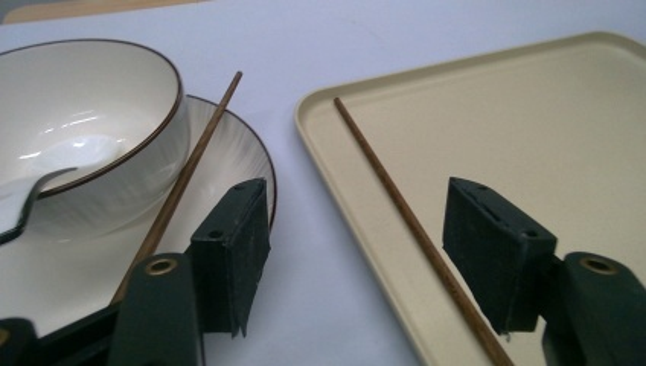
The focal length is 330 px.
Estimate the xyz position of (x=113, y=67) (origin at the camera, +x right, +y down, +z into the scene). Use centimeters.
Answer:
(-11.9, -6.6, 18.7)

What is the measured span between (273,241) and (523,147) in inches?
7.83

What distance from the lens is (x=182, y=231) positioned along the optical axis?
0.18m

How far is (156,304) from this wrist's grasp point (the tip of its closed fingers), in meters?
0.07

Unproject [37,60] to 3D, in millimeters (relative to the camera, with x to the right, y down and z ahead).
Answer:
(-153, -66, 176)

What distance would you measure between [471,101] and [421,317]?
194 millimetres

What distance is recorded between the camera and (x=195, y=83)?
0.913 ft

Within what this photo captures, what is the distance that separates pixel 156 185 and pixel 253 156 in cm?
6.1

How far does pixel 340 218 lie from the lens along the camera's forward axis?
0.20 m

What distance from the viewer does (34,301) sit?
0.519ft

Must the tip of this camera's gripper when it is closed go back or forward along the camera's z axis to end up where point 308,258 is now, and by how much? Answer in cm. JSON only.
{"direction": "forward", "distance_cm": 7.2}

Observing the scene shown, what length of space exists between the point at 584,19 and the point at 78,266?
1.813 ft

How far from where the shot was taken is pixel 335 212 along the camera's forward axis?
20.6 cm

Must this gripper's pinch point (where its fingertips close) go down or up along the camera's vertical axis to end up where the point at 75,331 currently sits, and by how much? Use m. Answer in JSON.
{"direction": "down", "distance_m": 0.019}

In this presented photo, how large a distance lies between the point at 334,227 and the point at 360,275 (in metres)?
0.03

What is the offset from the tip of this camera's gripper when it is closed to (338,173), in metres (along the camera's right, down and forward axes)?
(0.001, -0.014, 0.109)

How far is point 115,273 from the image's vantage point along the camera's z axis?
16.9 centimetres

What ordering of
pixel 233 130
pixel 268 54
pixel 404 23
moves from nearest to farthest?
pixel 233 130, pixel 268 54, pixel 404 23

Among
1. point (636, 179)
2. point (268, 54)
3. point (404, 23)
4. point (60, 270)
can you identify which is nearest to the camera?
point (60, 270)

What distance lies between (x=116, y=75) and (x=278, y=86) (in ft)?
0.41

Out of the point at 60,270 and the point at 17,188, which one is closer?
the point at 17,188

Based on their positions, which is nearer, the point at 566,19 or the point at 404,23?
the point at 404,23

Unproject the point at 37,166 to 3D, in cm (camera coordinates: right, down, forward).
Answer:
(-15.4, -0.9, 17.7)

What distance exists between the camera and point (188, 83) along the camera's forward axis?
0.28 meters

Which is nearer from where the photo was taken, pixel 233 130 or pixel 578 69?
pixel 233 130

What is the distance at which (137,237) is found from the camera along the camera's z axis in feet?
0.60

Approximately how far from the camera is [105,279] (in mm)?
167
